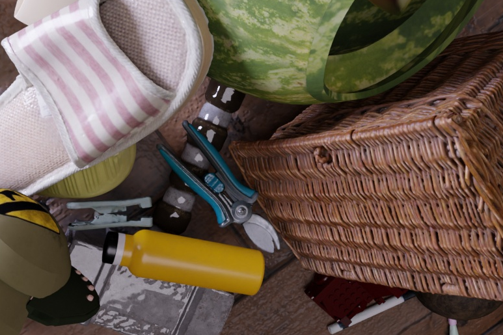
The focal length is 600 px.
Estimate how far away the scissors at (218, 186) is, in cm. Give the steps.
Opposite edges: (183, 121), (278, 249)
True size across the line of sight ≈ 14.7 cm
Size in pixels = √((278 − 183)² + (249 − 121)²) = 159 px
Depth = focal length × true size / size in pixels = 600 × 14.7 / 159 = 55.5 cm
